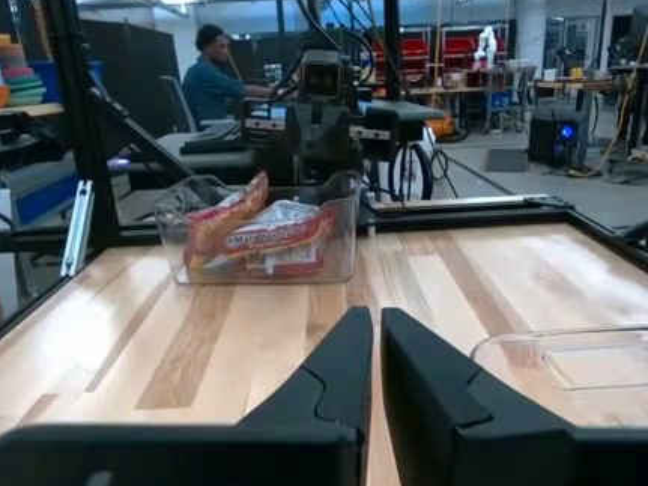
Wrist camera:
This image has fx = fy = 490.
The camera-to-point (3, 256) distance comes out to 80.1 centimeters.
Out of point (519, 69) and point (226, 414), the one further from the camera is point (519, 69).
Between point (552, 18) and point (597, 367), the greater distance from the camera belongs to point (552, 18).
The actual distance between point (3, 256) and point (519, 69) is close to 537.1 centimeters.
